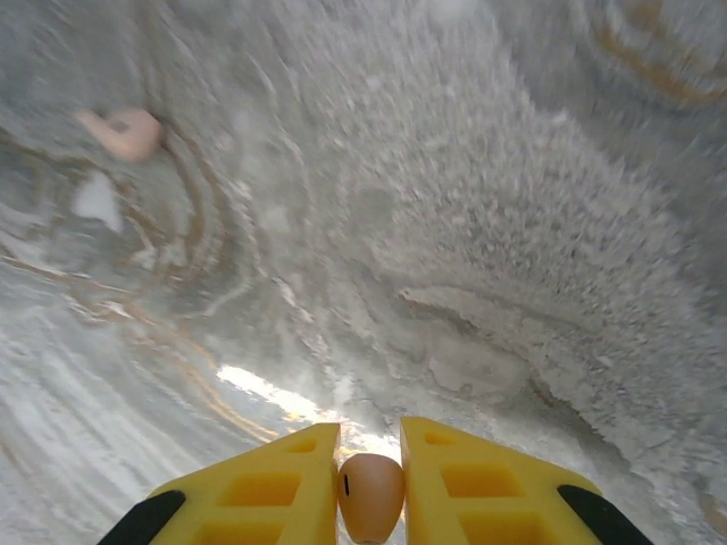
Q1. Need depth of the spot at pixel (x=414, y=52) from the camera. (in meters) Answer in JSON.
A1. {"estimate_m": 0.112}

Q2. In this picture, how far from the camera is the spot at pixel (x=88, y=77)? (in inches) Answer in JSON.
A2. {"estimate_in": 5.8}

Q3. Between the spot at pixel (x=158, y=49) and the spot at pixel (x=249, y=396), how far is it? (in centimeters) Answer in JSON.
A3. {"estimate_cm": 11.2}

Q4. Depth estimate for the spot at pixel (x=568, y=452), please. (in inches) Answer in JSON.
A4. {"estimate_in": 4.3}

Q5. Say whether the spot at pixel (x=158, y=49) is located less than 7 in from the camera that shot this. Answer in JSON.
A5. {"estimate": true}

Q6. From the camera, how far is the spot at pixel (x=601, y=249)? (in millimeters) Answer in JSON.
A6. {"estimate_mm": 103}

